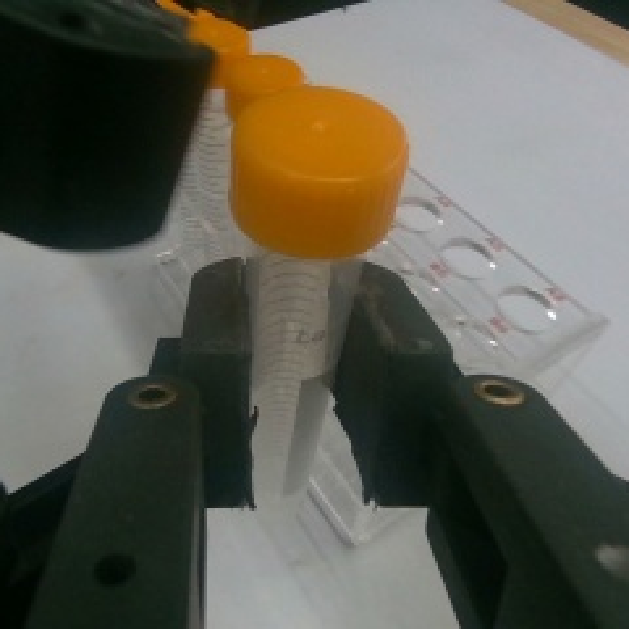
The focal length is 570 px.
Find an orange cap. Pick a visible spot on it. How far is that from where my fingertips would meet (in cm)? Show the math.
Where the fingertips would meet: pixel (296, 347), depth ≈ 11.2 cm
Orange cap: pixel (318, 140), depth ≈ 6.0 cm
Ahead = object depth − fingertip depth = 6.0 − 11.2 = -5.2 cm
Right of the fingertips ≈ -0.2 cm
Down from the fingertips ≈ -2.5 cm
Straight-line distance = √(ahead² + right² + down²) = √((-5.2)² + (-0.2)² + (-2.5)²) = 5.8 cm
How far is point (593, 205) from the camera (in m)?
0.306
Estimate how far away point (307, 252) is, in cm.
6.5
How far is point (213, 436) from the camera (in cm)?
7.6
